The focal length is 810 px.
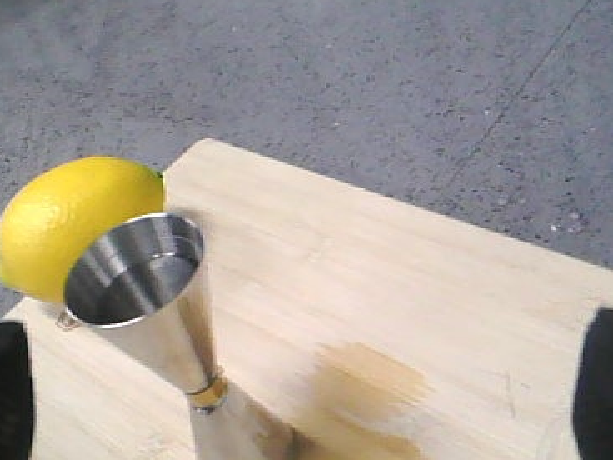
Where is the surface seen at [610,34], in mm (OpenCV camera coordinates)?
(189, -121, 497)

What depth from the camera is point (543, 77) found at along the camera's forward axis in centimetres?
48.5

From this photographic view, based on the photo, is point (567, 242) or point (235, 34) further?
point (235, 34)

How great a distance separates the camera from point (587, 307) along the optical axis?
0.34 meters

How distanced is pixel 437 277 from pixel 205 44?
1.096 ft

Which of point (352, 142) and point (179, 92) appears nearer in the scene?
point (352, 142)

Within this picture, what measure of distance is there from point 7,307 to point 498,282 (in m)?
0.28

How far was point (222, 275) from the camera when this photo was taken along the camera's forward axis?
414 millimetres

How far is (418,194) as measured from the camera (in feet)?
1.45

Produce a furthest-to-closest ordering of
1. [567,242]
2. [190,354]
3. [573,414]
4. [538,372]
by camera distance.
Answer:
[567,242]
[538,372]
[190,354]
[573,414]

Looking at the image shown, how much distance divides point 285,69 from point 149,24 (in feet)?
0.56

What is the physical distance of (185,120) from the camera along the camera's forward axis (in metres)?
0.56

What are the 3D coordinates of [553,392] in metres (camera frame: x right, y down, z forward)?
(0.095, 0.061, 0.320)

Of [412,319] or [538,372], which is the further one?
[412,319]

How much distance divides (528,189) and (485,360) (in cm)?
12.1

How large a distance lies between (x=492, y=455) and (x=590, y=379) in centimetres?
20.7

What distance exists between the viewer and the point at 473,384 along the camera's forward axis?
332mm

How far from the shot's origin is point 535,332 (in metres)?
0.34

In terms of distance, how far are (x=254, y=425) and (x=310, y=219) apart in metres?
0.14

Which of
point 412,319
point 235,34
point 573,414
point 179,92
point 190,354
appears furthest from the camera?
point 235,34

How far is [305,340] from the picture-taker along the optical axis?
0.37 m

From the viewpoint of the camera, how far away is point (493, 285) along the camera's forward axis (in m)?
0.36

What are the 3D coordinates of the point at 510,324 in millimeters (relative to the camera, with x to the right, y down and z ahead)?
(85, 39, 347)
